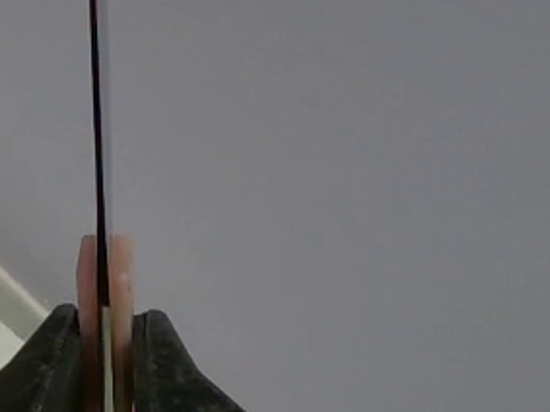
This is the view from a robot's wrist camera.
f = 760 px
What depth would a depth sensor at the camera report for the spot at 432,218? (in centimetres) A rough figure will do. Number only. 49
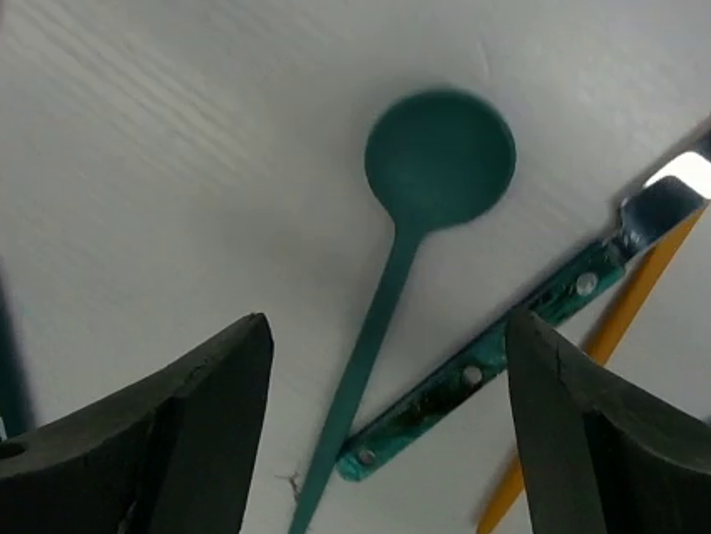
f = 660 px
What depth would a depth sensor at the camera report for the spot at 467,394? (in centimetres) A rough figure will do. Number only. 22
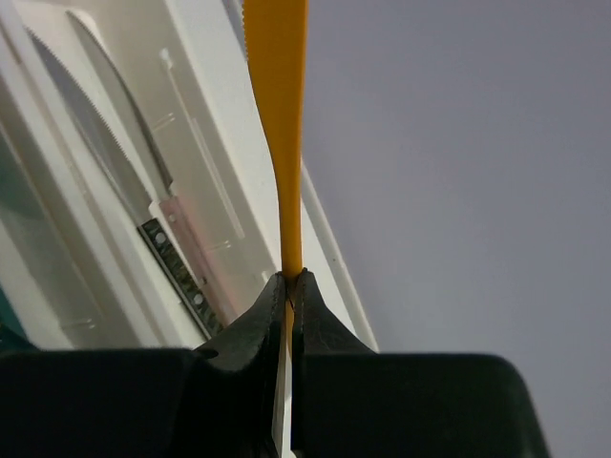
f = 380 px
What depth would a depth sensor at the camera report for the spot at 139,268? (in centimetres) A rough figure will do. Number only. 16
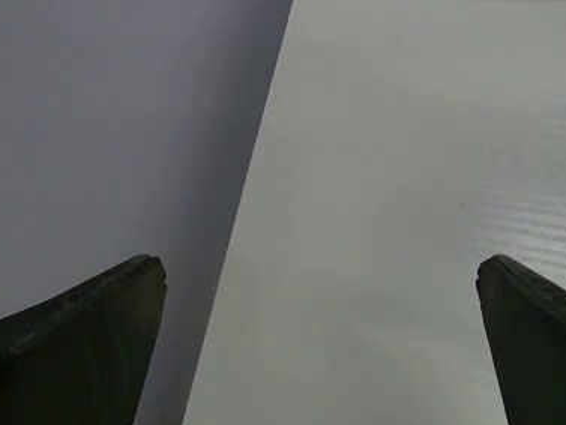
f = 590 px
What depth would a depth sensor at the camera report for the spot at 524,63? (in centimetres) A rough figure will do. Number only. 26
